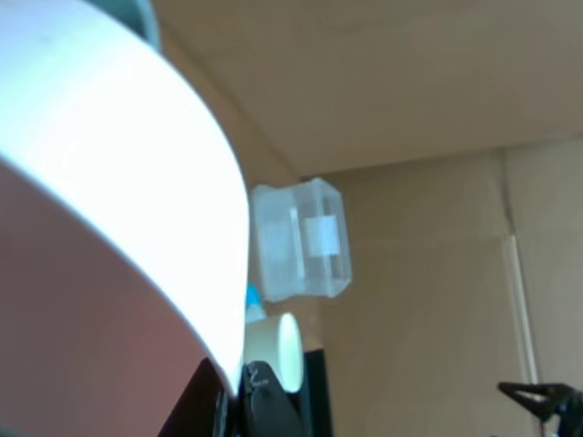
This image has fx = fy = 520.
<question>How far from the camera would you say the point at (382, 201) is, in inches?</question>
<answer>51.8</answer>
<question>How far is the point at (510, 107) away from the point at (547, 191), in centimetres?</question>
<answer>36.1</answer>
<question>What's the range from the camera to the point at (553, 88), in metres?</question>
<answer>0.884</answer>
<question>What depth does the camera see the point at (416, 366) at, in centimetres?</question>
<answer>125.4</answer>
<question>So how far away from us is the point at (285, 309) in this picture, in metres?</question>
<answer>0.920</answer>
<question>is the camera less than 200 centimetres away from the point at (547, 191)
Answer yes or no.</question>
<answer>Yes</answer>
